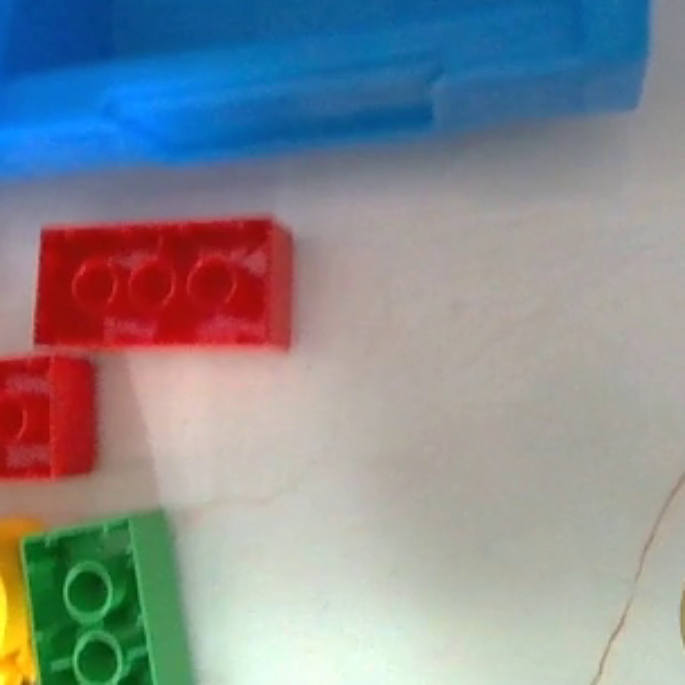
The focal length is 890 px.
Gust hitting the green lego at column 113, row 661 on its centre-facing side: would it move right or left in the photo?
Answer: Left.
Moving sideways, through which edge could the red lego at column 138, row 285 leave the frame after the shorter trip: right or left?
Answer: Left.
